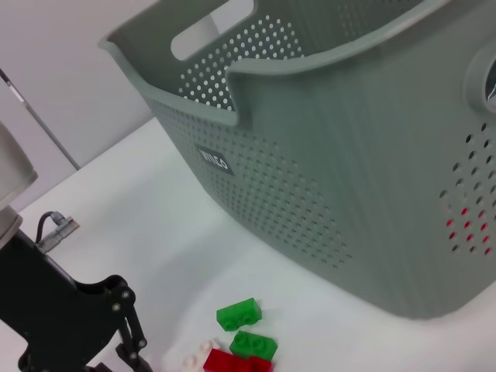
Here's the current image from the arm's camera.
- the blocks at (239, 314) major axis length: 3 cm.
